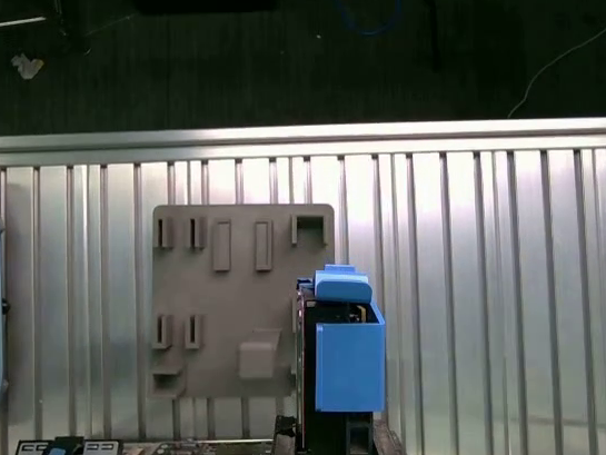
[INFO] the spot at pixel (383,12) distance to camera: 1365 mm
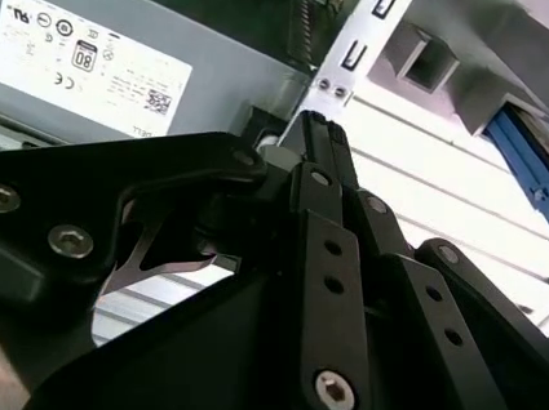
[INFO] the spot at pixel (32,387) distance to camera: 67 mm
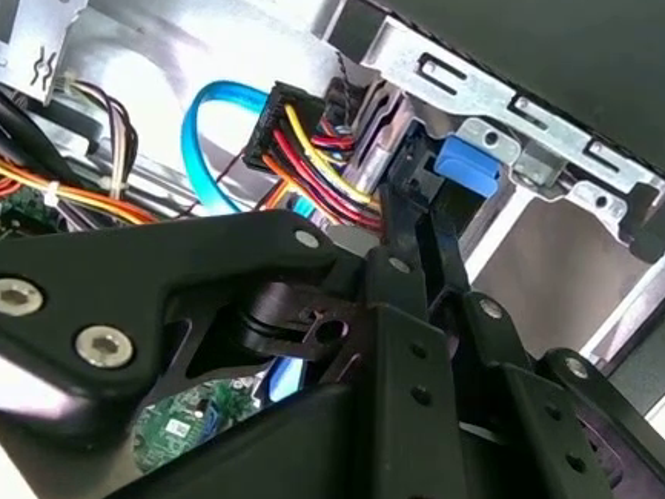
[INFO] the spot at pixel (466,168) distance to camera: 154 mm
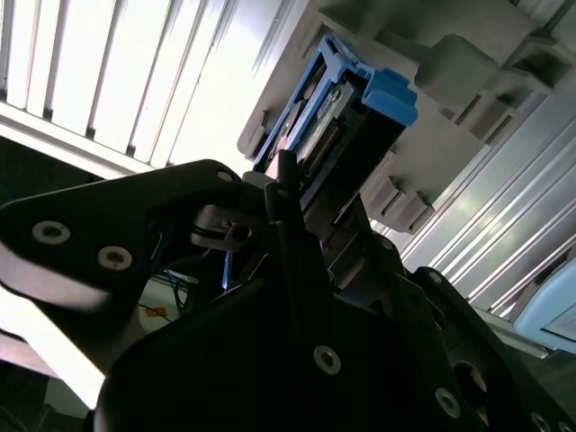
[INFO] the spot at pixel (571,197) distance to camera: 374 mm
